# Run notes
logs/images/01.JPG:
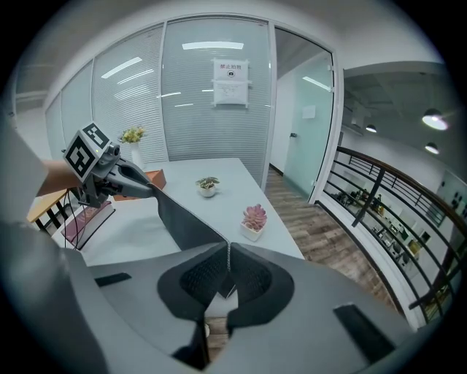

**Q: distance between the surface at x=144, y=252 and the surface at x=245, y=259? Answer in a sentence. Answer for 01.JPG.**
From the surface at x=144, y=252 to the surface at x=245, y=259 it is 10.8 in.

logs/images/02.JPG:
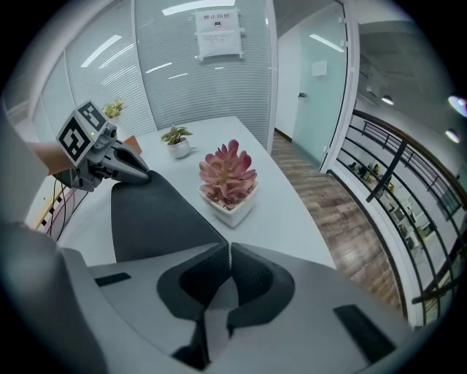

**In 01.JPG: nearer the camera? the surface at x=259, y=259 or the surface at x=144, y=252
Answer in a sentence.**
Comparing how far the surface at x=259, y=259 and the surface at x=144, y=252 are from the camera, the nearer is the surface at x=259, y=259.

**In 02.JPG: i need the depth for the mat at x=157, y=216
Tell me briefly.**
The mat at x=157, y=216 sits 5.6 in from the camera.

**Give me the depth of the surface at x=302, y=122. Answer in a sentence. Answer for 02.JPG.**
The camera sees the surface at x=302, y=122 at a depth of 61.3 in.

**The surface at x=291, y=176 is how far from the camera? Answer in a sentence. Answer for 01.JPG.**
From where the picture was taken, the surface at x=291, y=176 is about 83.8 in away.

